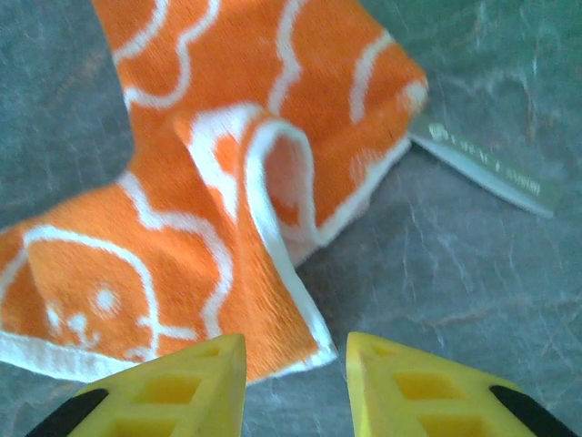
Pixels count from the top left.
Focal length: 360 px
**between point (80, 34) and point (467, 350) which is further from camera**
Comparing how far point (80, 34) and point (467, 350) are from the camera, the farther is point (80, 34).

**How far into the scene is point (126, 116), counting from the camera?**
The distance from the camera to point (126, 116) is 7.4 inches.

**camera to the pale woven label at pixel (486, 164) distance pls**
The pale woven label at pixel (486, 164) has a depth from the camera of 5.6 inches.

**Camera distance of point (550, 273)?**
Seen from the camera, point (550, 273) lies at a depth of 5.3 inches.

